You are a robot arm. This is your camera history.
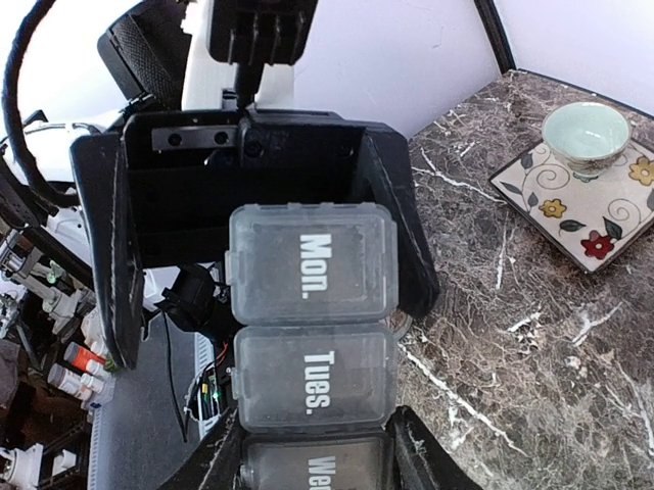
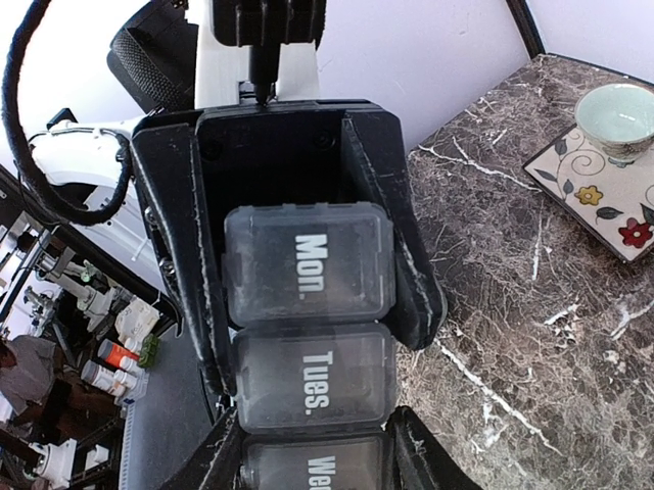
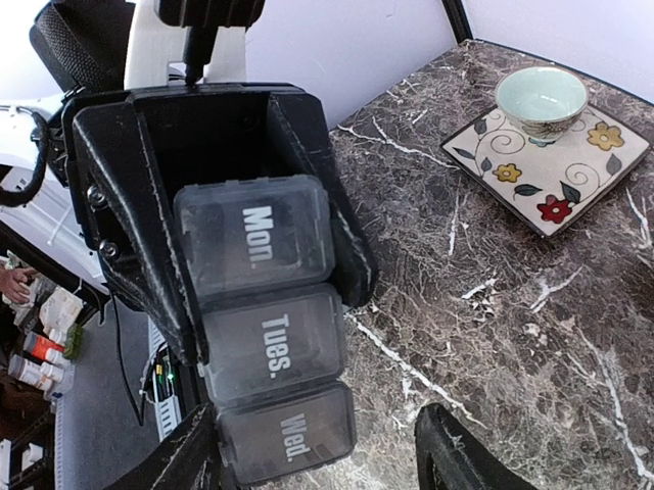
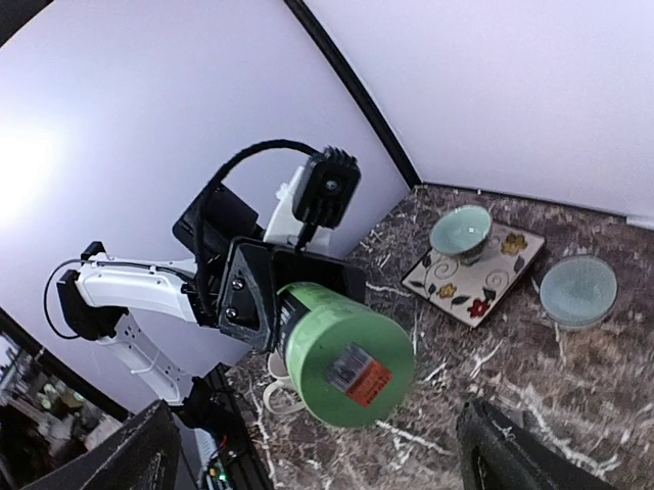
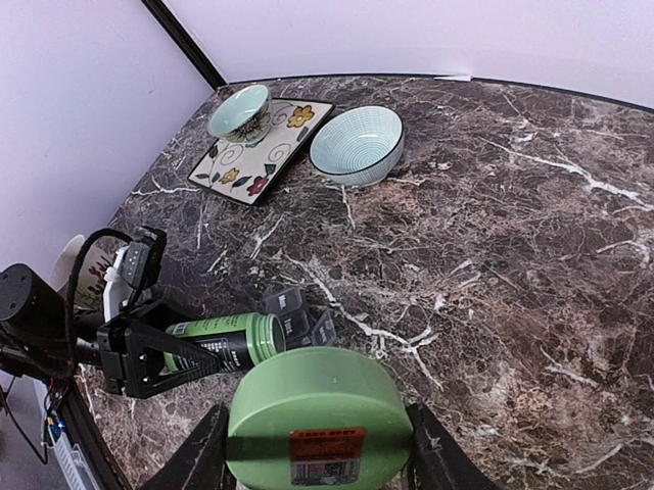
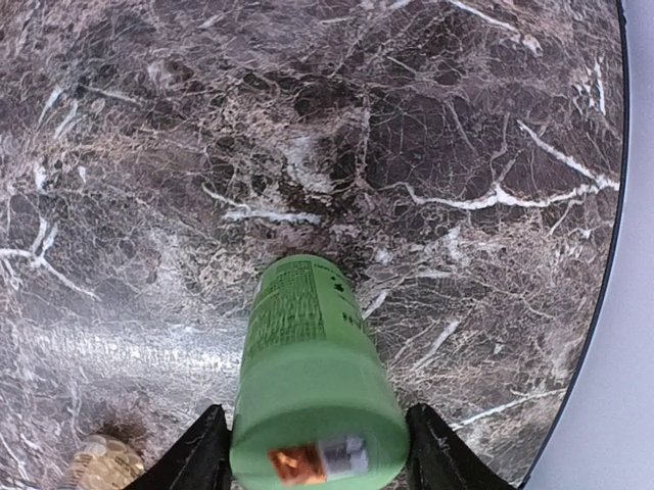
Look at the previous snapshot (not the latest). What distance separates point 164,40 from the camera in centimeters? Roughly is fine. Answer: approximately 71 cm
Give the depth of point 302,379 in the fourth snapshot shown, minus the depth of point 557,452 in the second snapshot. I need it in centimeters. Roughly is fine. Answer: -9 cm
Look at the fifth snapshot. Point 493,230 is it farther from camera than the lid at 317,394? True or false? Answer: true
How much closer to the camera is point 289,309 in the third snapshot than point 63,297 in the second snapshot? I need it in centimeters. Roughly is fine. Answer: 280 cm
